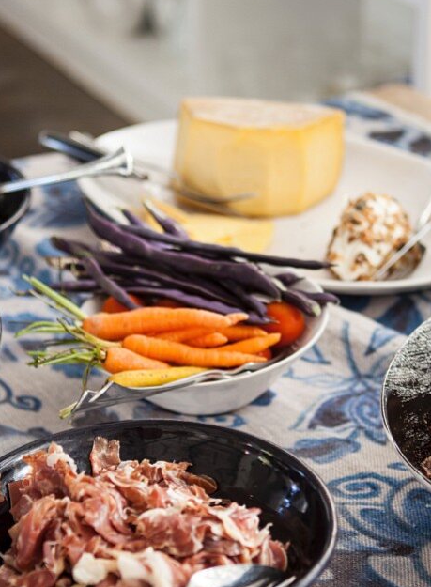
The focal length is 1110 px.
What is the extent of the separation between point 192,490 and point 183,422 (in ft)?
0.23

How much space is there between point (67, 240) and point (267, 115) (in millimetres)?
416

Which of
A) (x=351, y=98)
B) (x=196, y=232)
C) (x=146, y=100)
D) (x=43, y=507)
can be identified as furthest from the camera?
(x=146, y=100)

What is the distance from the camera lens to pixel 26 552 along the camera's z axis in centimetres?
70

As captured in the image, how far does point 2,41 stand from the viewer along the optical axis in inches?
177

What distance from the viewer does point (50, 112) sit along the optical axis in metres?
3.87

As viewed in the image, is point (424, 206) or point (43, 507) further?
point (424, 206)

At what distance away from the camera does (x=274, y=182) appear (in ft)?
4.52

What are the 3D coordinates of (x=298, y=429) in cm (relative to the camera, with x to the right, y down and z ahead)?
(8, 12, 100)

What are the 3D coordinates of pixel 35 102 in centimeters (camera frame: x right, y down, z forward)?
(-64, -68, 395)

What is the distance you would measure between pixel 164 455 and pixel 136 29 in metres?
3.18

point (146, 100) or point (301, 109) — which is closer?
point (301, 109)

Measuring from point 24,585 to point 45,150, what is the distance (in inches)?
113

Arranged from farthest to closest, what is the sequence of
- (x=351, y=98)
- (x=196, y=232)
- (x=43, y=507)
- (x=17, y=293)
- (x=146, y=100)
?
(x=146, y=100), (x=351, y=98), (x=196, y=232), (x=17, y=293), (x=43, y=507)

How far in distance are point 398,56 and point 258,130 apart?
198cm

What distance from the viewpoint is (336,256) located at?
3.97 ft

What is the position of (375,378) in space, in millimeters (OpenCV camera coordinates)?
(157, 83, 1085)

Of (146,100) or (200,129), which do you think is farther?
(146,100)

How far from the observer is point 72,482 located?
2.41 feet

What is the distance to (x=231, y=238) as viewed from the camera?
1.27 m

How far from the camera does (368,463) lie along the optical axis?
37.7 inches

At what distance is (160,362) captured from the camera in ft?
3.22

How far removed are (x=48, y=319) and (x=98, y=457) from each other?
431 millimetres
